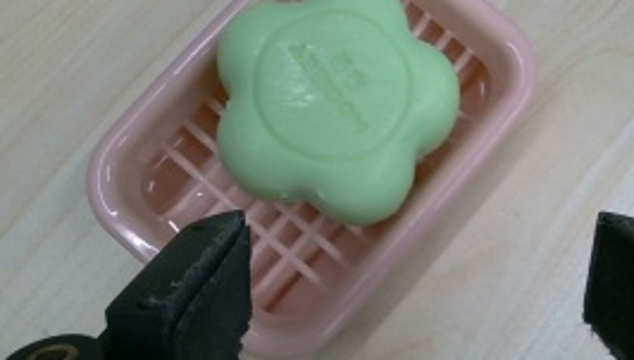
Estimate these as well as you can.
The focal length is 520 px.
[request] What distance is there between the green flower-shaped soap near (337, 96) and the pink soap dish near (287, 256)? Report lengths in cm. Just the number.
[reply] 5.5
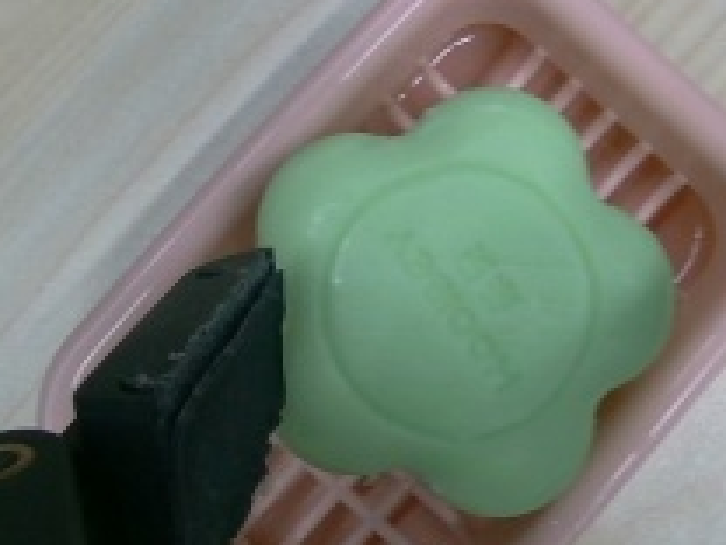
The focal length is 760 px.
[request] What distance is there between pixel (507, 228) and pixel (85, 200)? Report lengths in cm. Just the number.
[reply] 9.8
